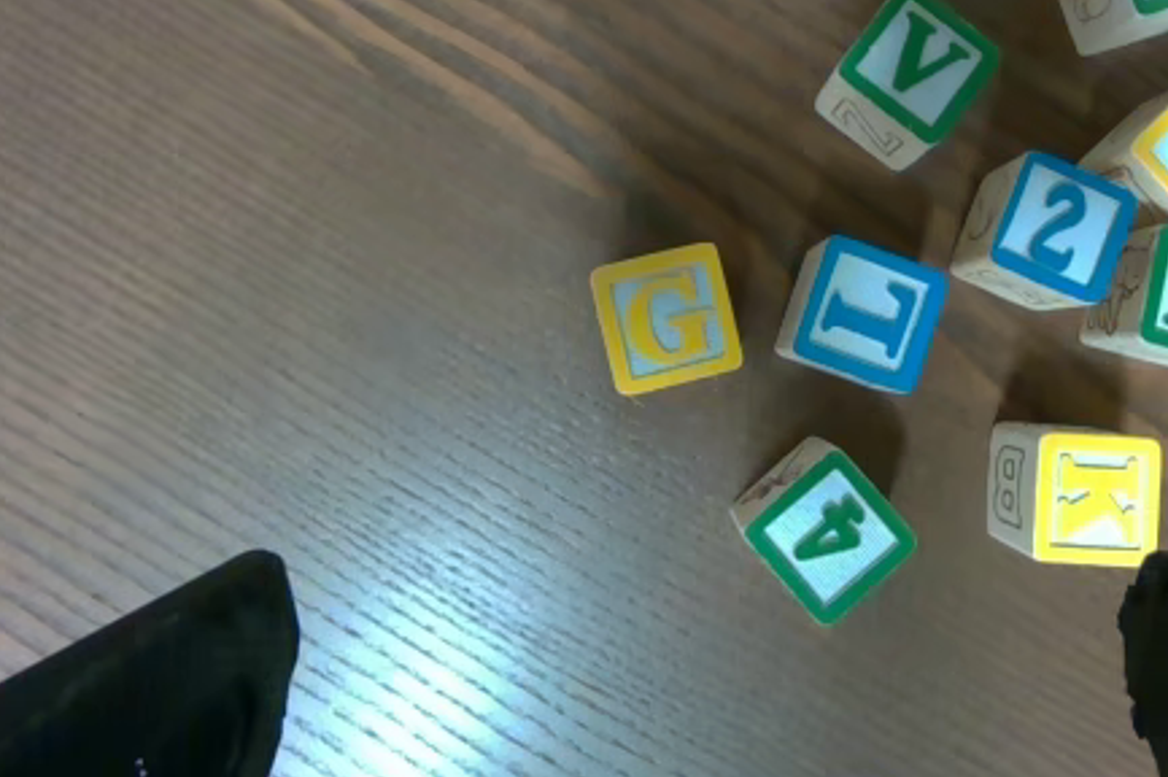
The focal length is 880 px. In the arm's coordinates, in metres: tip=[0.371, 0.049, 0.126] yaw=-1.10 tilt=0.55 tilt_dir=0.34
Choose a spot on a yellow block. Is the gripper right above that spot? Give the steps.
Yellow block: pixel (662, 303)
Going straight down, the gripper lands at: (656, 470)
Gap right in the image ≈ -0.001 m
Gap up in the image ≈ 0.041 m
Image right, in the arm's axes = (cos(yaw), sin(yaw)) = (cos(-1.10), sin(-1.10)) = (0.454, -0.891)
Image up, in the arm's axes = (-sin(yaw), cos(yaw)) = (0.891, 0.454)
Move = gap right × image right + gap up × image up = -0.001 × (0.454, -0.891) + 0.041 × (0.891, 0.454) = (0.036, 0.020) m
Target = tip + move = (0.371, 0.049) + (0.036, 0.020) = (0.407, 0.069) m
Distance to move = √(0.036² + 0.020²) = 0.041 m
Lined up (within 0.02 m)? 0.041 ≥ 0.02, so no
